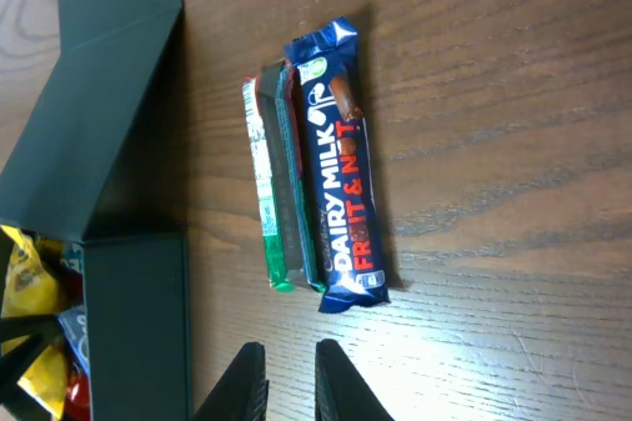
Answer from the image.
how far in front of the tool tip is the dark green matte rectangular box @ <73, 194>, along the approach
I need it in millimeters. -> 185 mm.
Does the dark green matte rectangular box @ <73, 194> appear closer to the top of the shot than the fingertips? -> Yes.
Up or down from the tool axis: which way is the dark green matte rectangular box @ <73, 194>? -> Down.
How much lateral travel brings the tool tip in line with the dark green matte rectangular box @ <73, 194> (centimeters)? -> Left 14.5 cm.
